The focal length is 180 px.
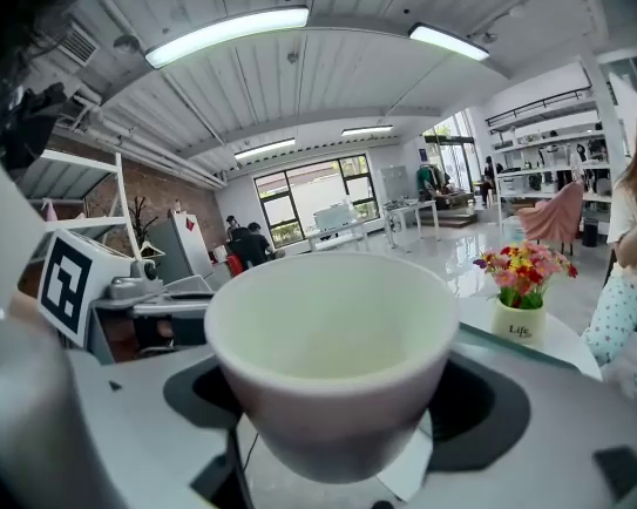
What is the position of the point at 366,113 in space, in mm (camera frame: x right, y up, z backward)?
(882, 2739, -2806)

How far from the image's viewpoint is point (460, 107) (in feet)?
7.806

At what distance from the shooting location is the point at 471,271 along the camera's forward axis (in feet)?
5.229

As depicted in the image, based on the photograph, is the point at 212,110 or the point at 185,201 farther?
the point at 185,201

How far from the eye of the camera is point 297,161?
14.613 feet

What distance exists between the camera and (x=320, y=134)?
3.639 meters

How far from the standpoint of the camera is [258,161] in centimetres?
426.8

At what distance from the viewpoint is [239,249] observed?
241.7 cm

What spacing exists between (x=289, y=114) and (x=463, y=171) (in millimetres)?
5141

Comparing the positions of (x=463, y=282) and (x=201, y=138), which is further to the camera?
(x=201, y=138)

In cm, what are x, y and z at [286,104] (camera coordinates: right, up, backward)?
(-54.1, 235.8, -230.9)

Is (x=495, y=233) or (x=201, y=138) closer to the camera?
(x=495, y=233)

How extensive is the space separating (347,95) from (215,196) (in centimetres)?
401.6

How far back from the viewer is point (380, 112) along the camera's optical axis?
283.2 centimetres

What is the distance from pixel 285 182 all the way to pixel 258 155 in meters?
0.990

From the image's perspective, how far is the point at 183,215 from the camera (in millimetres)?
1891

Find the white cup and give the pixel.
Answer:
(331, 328)

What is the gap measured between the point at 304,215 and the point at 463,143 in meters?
5.307
